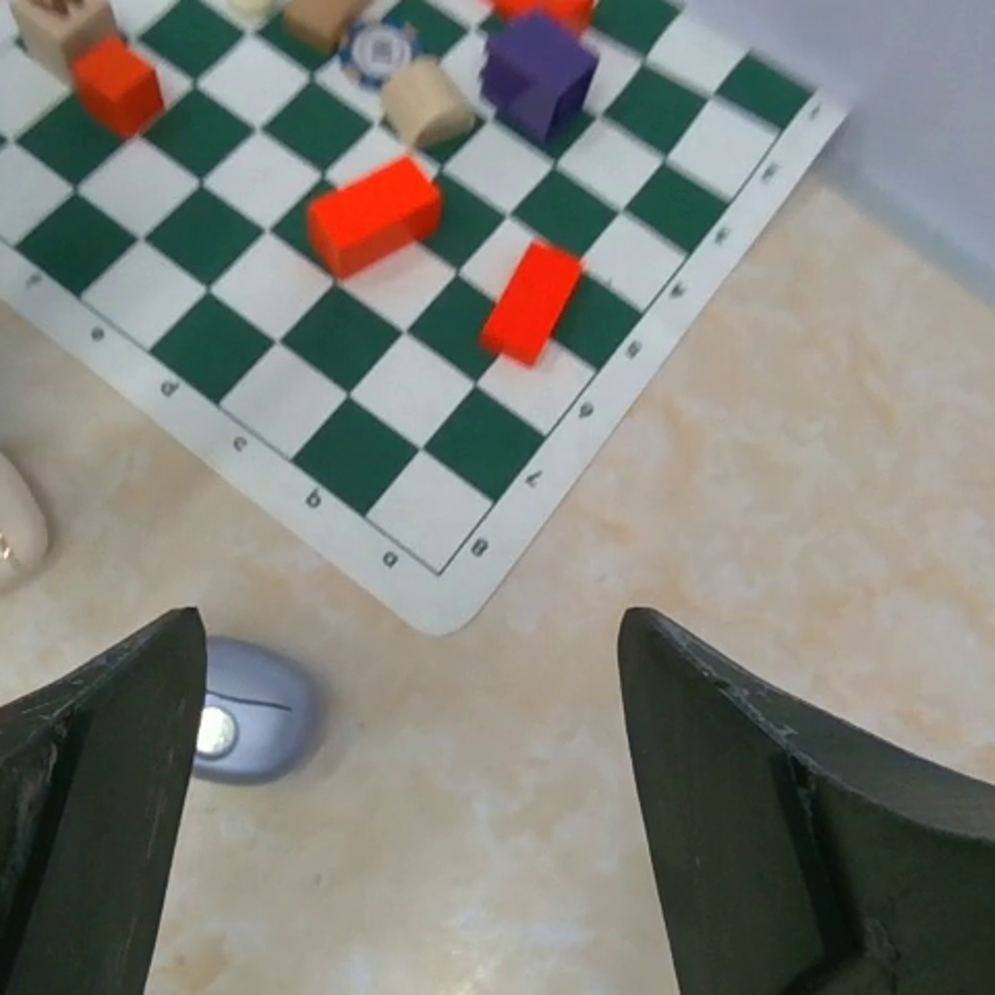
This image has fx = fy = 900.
> In a straight line, how far is the chessboard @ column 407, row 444 from the fingertips? No need to be exact. Answer in a sentence.
The chessboard is 0.22 metres away.
